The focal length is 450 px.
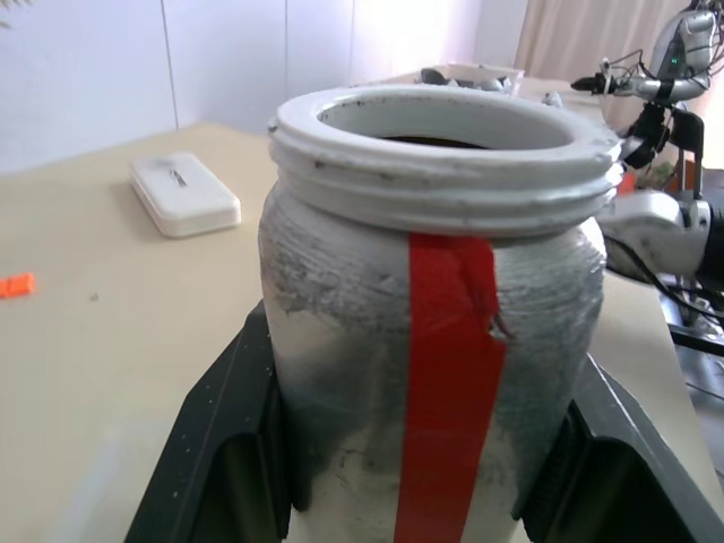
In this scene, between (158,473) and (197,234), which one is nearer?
(158,473)

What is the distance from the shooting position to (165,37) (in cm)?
65.7

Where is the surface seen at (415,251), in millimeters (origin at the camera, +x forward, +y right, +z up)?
(54, 6, 3)

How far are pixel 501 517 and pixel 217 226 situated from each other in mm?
396

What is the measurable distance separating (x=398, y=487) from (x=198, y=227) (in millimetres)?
391

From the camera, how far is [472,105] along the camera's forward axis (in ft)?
0.23

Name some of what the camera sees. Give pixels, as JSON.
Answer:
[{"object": "red strip", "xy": [446, 372]}]

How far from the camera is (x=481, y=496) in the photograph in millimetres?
62

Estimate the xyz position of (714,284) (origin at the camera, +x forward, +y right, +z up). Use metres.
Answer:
(0.299, 0.239, -0.008)

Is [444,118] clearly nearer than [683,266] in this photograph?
Yes

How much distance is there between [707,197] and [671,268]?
0.174 feet

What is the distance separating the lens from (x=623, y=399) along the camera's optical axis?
0.208 feet

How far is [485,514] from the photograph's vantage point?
2.53 inches

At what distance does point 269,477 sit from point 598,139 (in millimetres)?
66

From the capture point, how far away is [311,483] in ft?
0.22

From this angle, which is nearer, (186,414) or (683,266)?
(186,414)

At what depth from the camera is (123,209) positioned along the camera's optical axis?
455 mm

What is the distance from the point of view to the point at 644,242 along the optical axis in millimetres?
297
